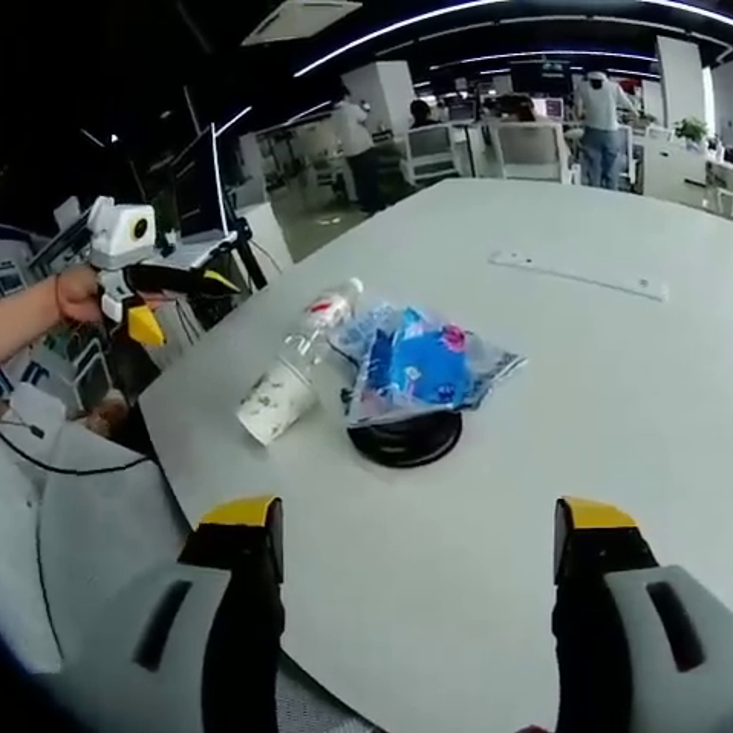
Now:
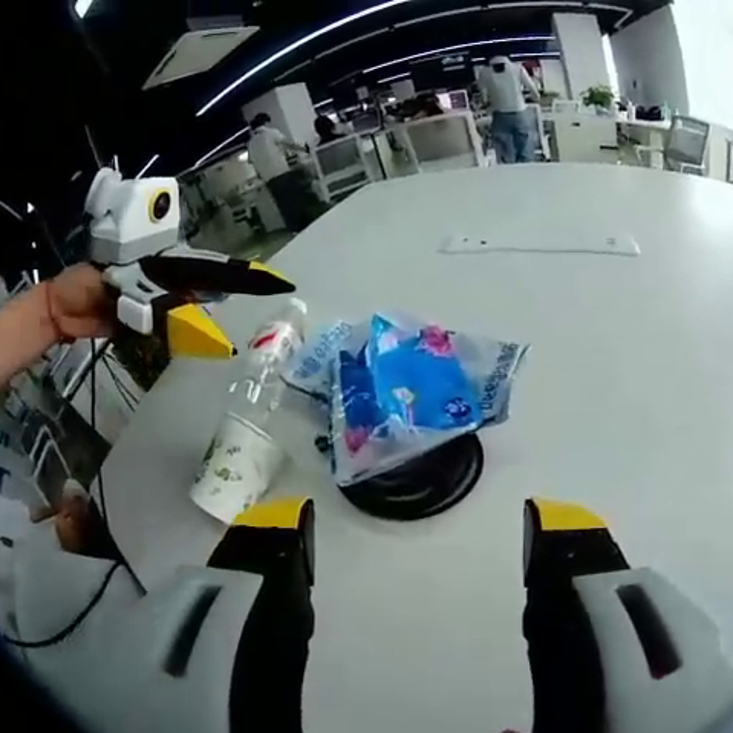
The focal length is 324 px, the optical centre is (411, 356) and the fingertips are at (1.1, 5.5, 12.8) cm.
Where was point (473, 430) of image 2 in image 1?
[451, 409]
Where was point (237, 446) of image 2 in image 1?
[281, 383]
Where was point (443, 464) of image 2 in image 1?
[424, 428]
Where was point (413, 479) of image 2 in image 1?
[402, 436]
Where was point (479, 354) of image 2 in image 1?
[484, 355]
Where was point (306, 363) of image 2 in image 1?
[350, 333]
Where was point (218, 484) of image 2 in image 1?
[258, 407]
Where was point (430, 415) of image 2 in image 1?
[425, 391]
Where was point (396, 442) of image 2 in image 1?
[393, 403]
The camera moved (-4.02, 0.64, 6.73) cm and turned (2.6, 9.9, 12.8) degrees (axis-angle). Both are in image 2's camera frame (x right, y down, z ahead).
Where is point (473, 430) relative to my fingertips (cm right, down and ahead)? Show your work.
In image 1: (451, 409)
Lens distortion: small
Corrected for the turn = (451, 409) rotated by (-2.6, -9.9, -12.8) degrees = (408, 420)
Disparity in x = 408 - 473 = -65 px
Pixels from centre = 408 - 411 = -3 px
Depth = (focal length * move right - pixels from centre * move ahead) / disparity = (324 * (-4.02) - (-3) * 6.73) / (-65) = (-1302.48 - (-20.19)) / (-65) = -1282.29 / (-65) = 19.7 cm
Right of the camera ≈ 3.9 cm
Down from the camera ≈ 4.7 cm
Offset = (right, down, depth) - fingertips = (3.9, 4.7, 19.7) - (1.1, 5.5, 12.8) = (2.8, -0.8, 6.9) cm
Between the fingers? no
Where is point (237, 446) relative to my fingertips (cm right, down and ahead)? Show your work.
In image 1: (281, 383)
Lens distortion: too large to triangulate
Depth by eye ≈ 21.5 cm
Right of the camera ≈ -13.2 cm
Down from the camera ≈ 6.9 cm
Offset = (right, down, depth) - fingertips = (-13.2, 6.9, 21.5) - (1.1, 5.5, 12.8) = (-14.3, 1.4, 8.7) cm
Between the fingers? no
